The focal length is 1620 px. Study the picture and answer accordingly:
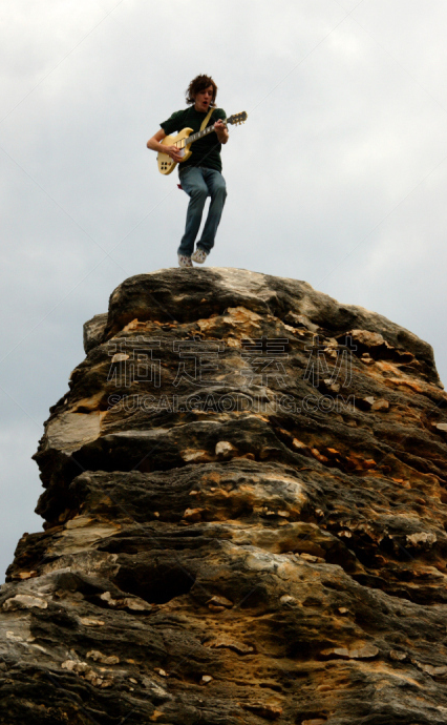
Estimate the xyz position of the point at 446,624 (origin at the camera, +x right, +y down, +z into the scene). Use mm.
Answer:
(2019, 2370, 14618)

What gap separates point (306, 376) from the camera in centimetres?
1825

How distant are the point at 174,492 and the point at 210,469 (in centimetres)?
40

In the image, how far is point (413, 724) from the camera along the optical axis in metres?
11.5

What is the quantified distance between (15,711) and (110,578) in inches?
127

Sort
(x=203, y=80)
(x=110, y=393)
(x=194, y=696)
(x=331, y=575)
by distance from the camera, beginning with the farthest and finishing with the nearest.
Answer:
1. (x=203, y=80)
2. (x=110, y=393)
3. (x=331, y=575)
4. (x=194, y=696)

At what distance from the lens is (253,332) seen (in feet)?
60.3

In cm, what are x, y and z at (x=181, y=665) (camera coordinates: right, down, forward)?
(-32, 225, 1198)

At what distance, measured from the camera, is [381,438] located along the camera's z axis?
18.4 meters

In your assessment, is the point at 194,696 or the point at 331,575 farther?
the point at 331,575

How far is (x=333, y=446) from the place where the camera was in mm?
17206

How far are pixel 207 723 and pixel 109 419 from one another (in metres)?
5.81

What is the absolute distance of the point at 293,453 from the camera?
625 inches

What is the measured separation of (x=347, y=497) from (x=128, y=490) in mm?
2529

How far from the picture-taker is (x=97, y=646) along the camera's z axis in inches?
455

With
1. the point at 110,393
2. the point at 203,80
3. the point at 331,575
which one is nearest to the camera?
the point at 331,575

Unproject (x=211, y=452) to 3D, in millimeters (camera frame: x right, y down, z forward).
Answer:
(-115, 852, 15353)

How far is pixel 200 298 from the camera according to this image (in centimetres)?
1892

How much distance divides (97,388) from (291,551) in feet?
13.3

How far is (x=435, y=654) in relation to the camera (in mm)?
13845

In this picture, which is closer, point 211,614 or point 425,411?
point 211,614

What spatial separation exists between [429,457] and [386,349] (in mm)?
2551
